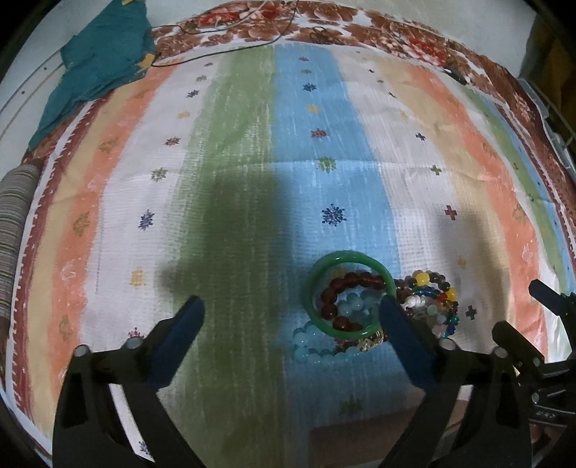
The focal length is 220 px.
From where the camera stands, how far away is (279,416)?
133 millimetres

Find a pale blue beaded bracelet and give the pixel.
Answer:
(314,352)

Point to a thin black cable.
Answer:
(233,50)

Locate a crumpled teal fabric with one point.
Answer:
(100, 61)

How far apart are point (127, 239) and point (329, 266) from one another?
0.670 feet

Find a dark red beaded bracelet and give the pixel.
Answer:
[336, 302]

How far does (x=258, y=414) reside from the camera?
132mm

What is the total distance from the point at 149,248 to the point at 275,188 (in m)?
0.138

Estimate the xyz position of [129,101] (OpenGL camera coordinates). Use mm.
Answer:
(-325, 274, -289)

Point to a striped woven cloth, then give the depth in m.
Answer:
(251, 151), 0.233 m

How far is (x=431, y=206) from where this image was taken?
0.690 ft

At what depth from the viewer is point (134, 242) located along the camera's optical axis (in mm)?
183

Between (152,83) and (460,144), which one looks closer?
(460,144)

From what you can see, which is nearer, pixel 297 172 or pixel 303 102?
pixel 297 172

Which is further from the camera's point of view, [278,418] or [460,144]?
[460,144]

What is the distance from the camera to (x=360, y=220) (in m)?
0.204

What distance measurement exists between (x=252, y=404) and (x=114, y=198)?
0.265 m

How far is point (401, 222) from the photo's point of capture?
0.666 ft

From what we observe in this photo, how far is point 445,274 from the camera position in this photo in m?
0.184

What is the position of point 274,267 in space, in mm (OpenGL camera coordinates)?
(-14, -25, -185)

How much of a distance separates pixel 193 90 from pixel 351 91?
0.262m

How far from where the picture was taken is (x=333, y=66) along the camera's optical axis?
32.9 centimetres
